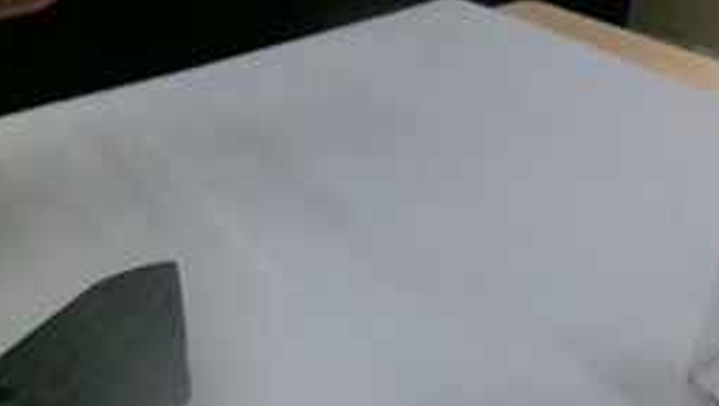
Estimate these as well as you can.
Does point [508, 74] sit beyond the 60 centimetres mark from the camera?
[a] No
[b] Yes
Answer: [a] No
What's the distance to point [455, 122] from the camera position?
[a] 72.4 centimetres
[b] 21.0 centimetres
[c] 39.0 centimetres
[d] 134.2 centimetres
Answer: [c] 39.0 centimetres
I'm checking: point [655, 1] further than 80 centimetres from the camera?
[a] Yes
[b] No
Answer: [a] Yes
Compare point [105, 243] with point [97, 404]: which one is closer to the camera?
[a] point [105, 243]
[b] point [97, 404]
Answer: [b] point [97, 404]
